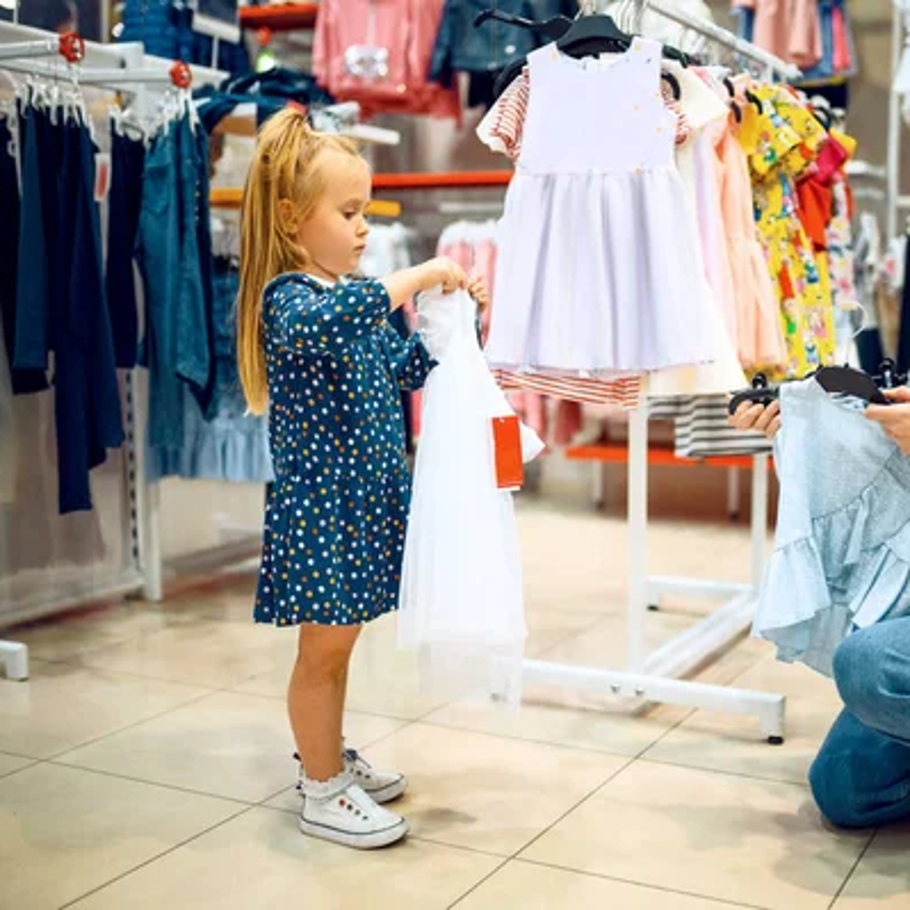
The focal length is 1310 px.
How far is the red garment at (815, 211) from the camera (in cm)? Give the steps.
Endpoints: (812, 180), (817, 250)
Real size ≈ 19.9 cm
Size in the image = √((817 − 812)² + (250 − 180)²) = 70 px
Depth = focal length × real size ÷ size in the image = 1310 × 19.9 ÷ 70 = 372.4 cm
